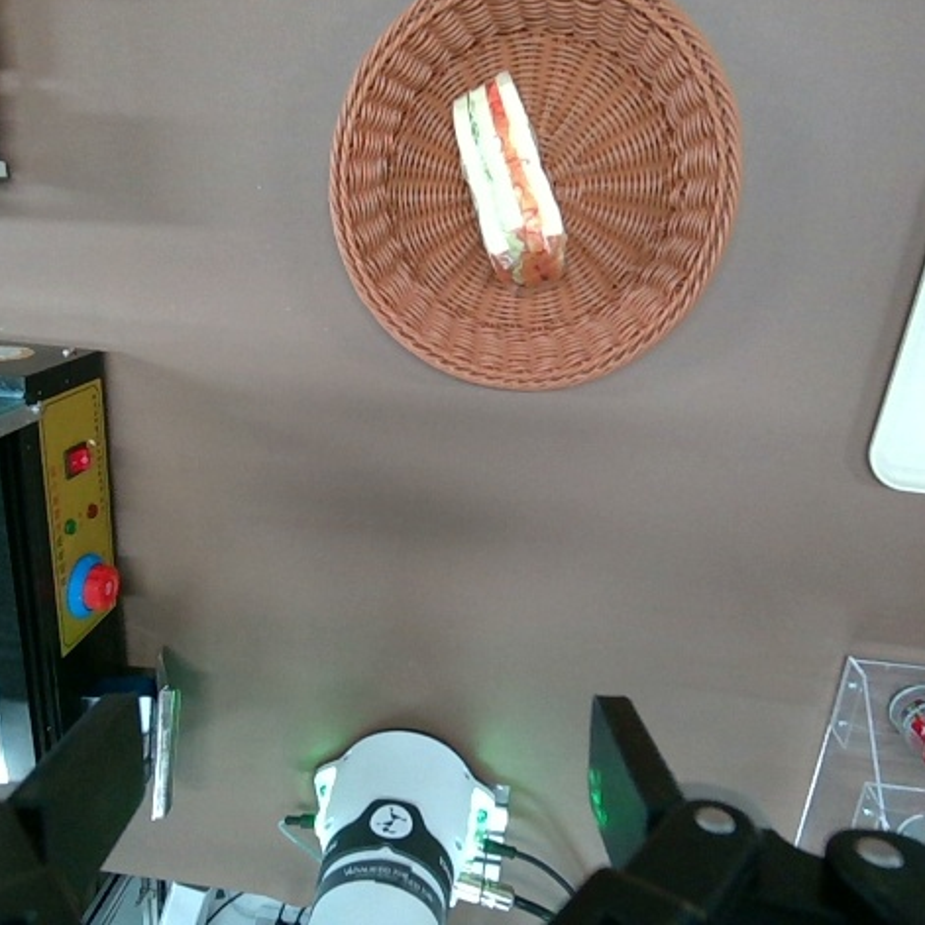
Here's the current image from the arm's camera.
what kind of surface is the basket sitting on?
It's on a plain grey-brown tabletop.
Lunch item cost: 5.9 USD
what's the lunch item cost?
The lunch item costs 5.9 USD.
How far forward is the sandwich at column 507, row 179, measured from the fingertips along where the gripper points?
37.9 cm
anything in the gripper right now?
no, nothing
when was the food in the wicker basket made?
Can't tell from the photo when it was made.
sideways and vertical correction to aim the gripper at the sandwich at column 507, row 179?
right 6.7 cm and up 18.2 cm
